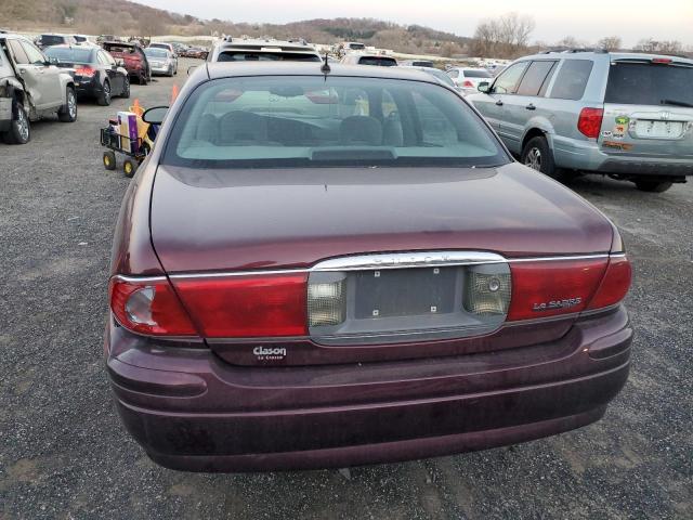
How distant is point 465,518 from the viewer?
222cm

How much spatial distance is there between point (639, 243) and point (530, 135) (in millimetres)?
2657

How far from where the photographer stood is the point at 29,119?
33.7 feet

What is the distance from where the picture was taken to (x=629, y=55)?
22.4 feet

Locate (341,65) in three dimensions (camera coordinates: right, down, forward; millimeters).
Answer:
(-28, -1131, 3402)

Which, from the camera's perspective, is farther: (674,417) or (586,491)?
(674,417)

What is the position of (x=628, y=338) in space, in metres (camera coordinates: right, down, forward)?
(1.02, 0.28, 2.12)

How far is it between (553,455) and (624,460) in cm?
30

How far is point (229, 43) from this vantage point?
8.47 metres

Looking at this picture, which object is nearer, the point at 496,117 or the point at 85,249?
the point at 85,249

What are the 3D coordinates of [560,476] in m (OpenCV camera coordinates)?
(0.90, 0.91, 2.46)

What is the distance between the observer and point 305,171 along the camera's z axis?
241cm

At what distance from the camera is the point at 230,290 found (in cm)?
174

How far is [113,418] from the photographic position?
8.91 ft

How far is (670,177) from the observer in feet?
23.4

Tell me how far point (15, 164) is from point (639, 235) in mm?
8002

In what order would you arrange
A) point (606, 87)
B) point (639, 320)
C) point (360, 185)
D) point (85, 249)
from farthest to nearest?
1. point (606, 87)
2. point (85, 249)
3. point (639, 320)
4. point (360, 185)

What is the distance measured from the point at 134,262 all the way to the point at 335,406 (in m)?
0.75

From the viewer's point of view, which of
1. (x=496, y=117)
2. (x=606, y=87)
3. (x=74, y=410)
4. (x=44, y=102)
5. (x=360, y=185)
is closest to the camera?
(x=360, y=185)

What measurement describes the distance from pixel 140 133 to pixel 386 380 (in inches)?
247

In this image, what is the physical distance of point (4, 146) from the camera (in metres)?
9.38

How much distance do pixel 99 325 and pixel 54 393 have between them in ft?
2.42

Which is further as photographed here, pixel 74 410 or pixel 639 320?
pixel 639 320
